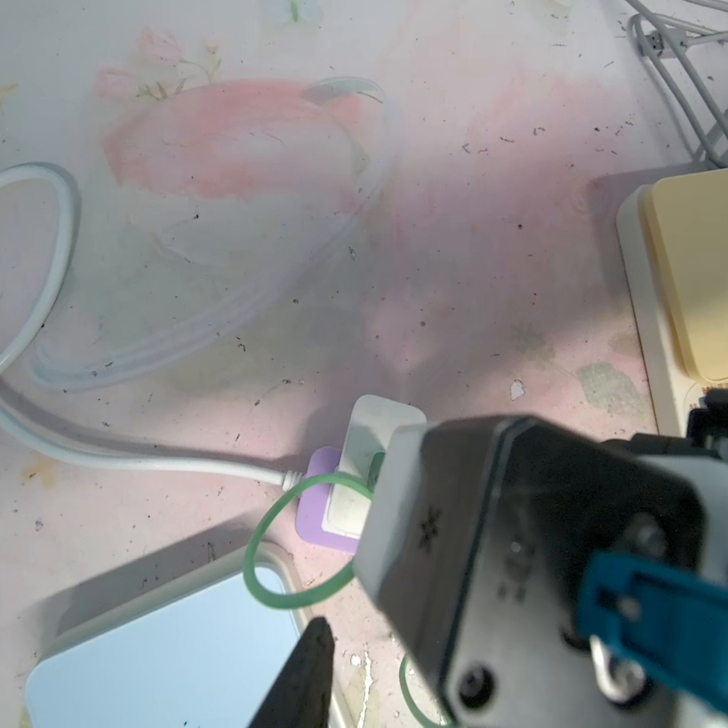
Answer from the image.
Is the purple power strip at <322, 463> less than 30 cm from the gripper's fingertips?
yes
